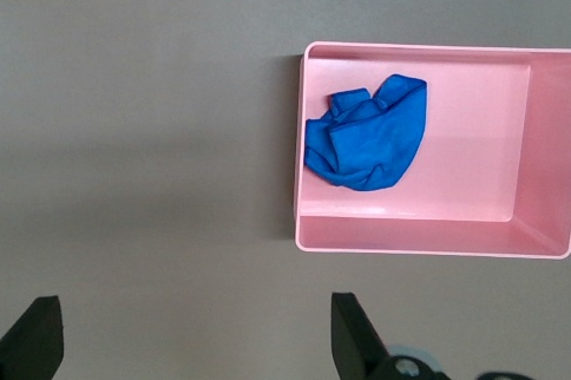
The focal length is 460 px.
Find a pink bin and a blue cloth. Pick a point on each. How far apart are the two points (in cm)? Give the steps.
Pink bin: at (490, 187), depth ≈ 61.6 cm
Blue cloth: at (361, 146), depth ≈ 57.1 cm
Offset across the image ≈ 19.8 cm
Depth offset = 61.6 - 57.1 = 4.5 cm
Straight-line distance = √(offset across the image² + depth offset²) = √(19.8² + 4.5²) = 20.3 cm
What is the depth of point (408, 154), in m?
0.584
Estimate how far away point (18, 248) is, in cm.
65.1
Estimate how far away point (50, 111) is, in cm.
61.9
